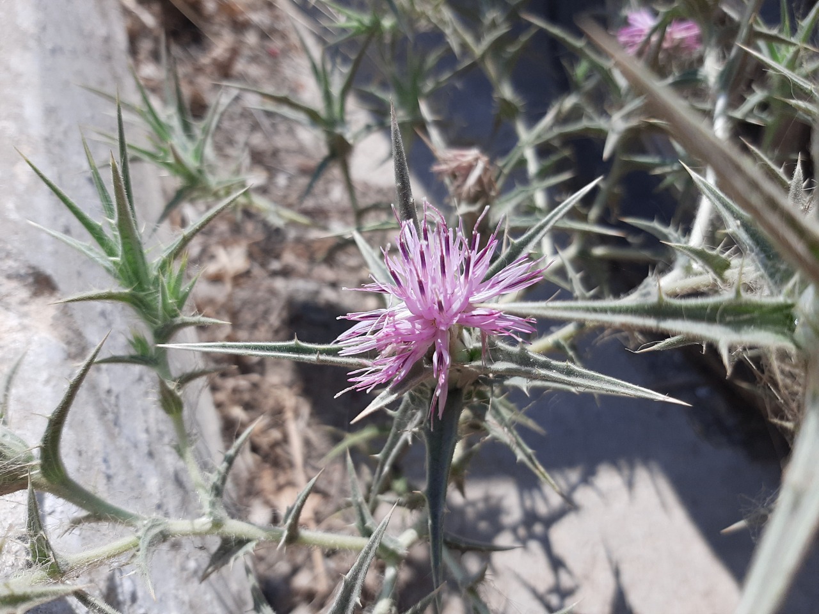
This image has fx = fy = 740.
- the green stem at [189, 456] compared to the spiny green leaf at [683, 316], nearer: The spiny green leaf
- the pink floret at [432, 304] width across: 1.1 inches
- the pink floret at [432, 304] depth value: 4.0 inches
